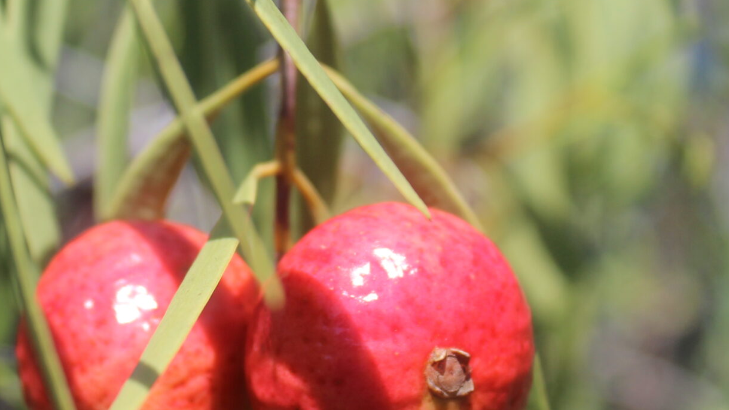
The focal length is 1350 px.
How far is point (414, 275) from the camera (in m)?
0.12
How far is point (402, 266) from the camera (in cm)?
11.7
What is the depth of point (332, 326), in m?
0.11
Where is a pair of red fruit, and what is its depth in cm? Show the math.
Location: (299, 369)
Endpoints: (19, 350), (533, 355)
Size in the image = sqrt((533 - 19)^2 + (355 - 350)^2) = 514 px
Actual size: about 4.5 cm
Distance from the camera = focal length * actual size / size in the image = 1350 * 4.5 / 514 = 11.8 cm
